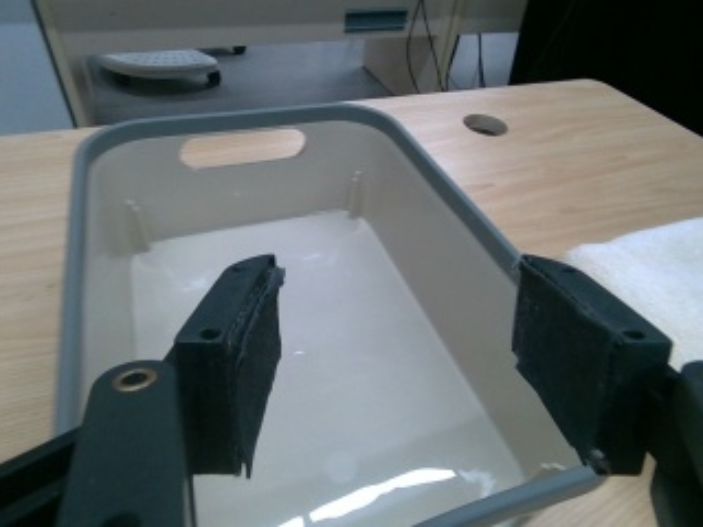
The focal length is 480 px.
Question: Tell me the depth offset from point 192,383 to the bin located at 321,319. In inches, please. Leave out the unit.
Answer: 8.9

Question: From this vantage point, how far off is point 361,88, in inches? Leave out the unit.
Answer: 75.9

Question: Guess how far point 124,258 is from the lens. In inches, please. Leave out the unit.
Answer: 11.9

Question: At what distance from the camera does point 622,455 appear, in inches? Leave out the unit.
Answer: 2.9

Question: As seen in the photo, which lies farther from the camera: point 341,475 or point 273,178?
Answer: point 273,178

